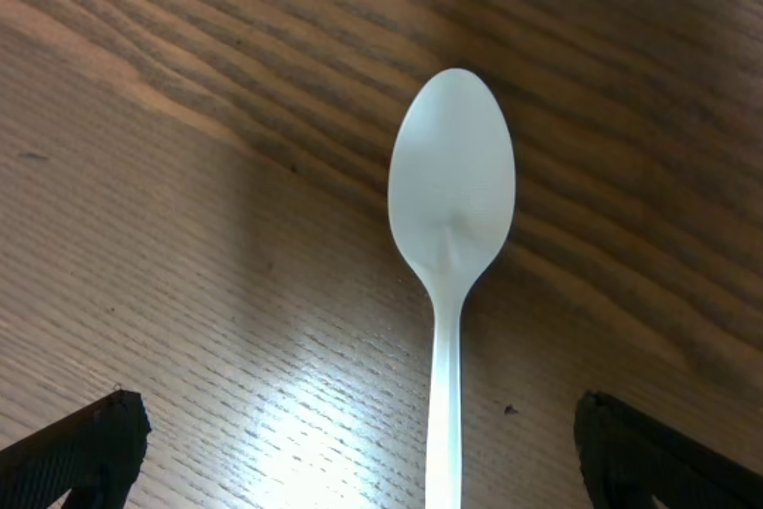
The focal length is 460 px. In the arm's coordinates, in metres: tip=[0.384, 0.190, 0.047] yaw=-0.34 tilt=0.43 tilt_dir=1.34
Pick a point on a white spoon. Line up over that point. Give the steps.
White spoon: pixel (454, 161)
Where the gripper would land: (359, 352)
Error right in the image ≈ 0.028 m
Error up in the image ≈ 0.062 m
Image right, in the arm's axes = (cos(yaw), sin(yaw)) = (cos(-0.34), sin(-0.34)) = (0.943, -0.333)
Image up, in the arm's axes = (-sin(yaw), cos(yaw)) = (0.333, 0.943)
Move = error right × image right + error up × image up = 0.028 × (0.943, -0.333) + 0.062 × (0.333, 0.943) = (0.047, 0.049) m
Goal = tip + move = (0.384, 0.190) + (0.047, 0.049) = (0.431, 0.239) m
Length of the move = √(0.047² + 0.049²) = 0.068 m
Lined up already (within 0.02 m)? 0.068 ≥ 0.02, so no
